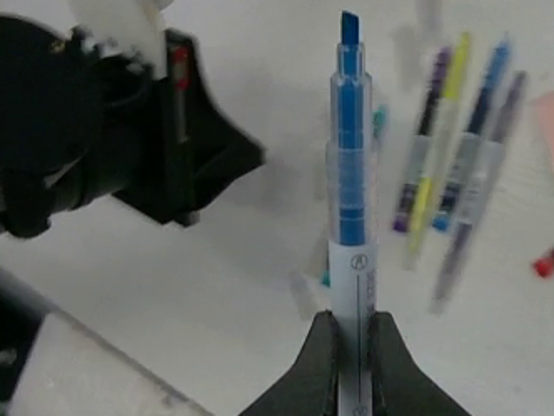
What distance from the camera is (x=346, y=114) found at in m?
0.122

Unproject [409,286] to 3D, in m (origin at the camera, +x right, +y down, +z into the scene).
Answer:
(0.077, 0.045, 0.372)

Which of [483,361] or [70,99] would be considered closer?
[70,99]

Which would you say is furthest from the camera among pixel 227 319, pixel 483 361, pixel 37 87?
pixel 227 319

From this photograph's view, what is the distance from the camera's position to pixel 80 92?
0.239 meters

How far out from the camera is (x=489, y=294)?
34.4cm

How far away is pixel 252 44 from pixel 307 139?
9.3 centimetres

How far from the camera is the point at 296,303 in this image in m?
0.412

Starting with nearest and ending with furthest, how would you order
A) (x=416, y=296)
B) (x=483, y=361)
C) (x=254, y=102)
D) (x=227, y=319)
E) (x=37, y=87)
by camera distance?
(x=37, y=87) → (x=483, y=361) → (x=416, y=296) → (x=227, y=319) → (x=254, y=102)

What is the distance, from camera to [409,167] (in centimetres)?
38.5

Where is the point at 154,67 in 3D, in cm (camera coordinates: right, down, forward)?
(-5.6, -6.5, 31.9)

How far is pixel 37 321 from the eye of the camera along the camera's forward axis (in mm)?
539

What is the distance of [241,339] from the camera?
0.429m

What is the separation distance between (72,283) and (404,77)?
30.1 centimetres

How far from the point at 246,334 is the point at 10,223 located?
18.2 centimetres

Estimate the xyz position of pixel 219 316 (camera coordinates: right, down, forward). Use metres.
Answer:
(-0.037, 0.072, 0.443)

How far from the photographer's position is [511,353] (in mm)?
331

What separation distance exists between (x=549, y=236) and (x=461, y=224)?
1.95 inches

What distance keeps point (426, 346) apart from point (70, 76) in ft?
0.755

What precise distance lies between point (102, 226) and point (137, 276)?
0.058 m

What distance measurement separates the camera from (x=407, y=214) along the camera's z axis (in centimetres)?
37.9

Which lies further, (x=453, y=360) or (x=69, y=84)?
(x=453, y=360)
